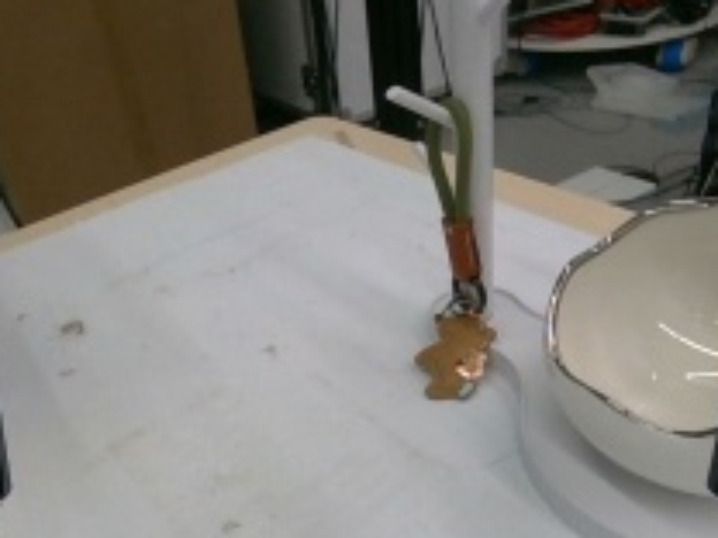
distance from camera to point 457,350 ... 43.4 cm
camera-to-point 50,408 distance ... 44.5 cm
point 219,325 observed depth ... 50.7 cm
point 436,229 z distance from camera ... 59.7 cm
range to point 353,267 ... 55.7 cm
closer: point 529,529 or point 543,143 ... point 529,529
